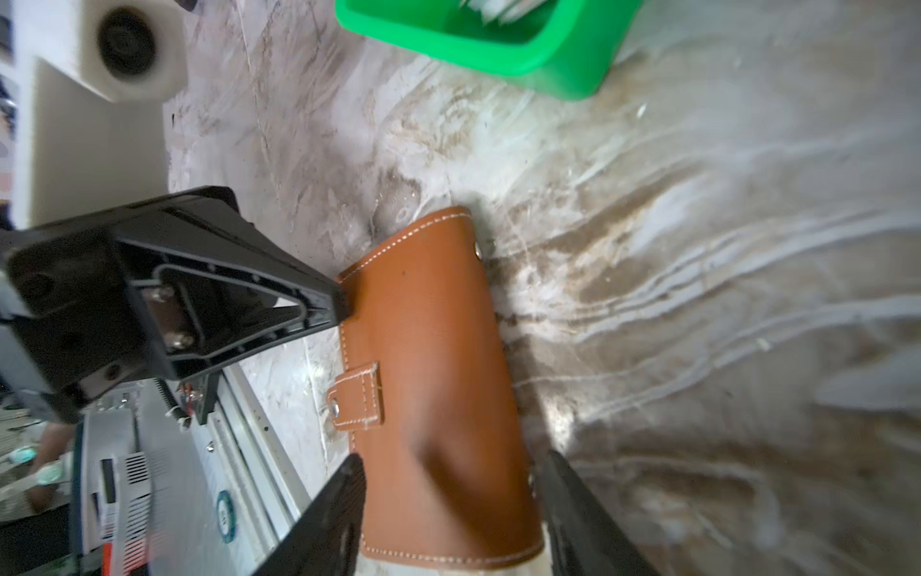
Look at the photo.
Operator: Homework: given the wrist camera view, must the robot's hand move up or down to point directly at the green tray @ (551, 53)?
Robot: up
Operator: is the green tray more right than the gripper fingers
Robot: Yep
